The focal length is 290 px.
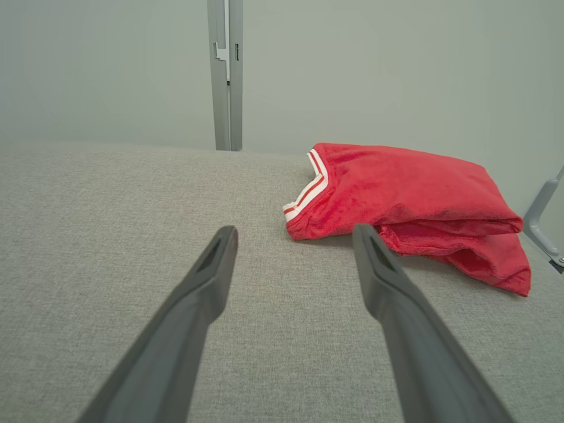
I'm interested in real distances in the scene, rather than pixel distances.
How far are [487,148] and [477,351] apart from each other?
786mm

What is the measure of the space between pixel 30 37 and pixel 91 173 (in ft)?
1.852

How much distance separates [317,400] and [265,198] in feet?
0.723

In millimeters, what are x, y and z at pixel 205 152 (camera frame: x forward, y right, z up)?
(489, -128, 99)

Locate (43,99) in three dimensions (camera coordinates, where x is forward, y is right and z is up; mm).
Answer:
(727, -614, 288)

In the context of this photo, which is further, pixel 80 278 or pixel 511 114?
pixel 511 114

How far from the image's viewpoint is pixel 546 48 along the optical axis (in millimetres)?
670

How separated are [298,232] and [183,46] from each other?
2.026 ft

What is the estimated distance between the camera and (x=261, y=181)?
1.273ft

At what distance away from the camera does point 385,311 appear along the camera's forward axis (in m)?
0.078

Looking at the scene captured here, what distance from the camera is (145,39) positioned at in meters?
0.663

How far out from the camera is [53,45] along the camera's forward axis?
26.06 inches

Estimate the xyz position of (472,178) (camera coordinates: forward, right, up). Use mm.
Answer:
(280, 186, 32)

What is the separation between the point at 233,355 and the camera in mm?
197

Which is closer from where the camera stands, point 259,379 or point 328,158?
point 259,379

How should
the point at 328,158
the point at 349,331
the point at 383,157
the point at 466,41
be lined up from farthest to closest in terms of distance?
the point at 466,41 > the point at 328,158 > the point at 383,157 > the point at 349,331

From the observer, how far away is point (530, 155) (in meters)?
0.813

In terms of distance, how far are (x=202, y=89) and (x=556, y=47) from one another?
87.3 cm

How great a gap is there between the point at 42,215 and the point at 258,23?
23.58 inches

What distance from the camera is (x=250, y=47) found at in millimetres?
685

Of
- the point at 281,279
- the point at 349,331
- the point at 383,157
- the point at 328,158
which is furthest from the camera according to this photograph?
the point at 328,158

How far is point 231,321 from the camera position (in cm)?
21.6

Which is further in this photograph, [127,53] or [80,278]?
[127,53]
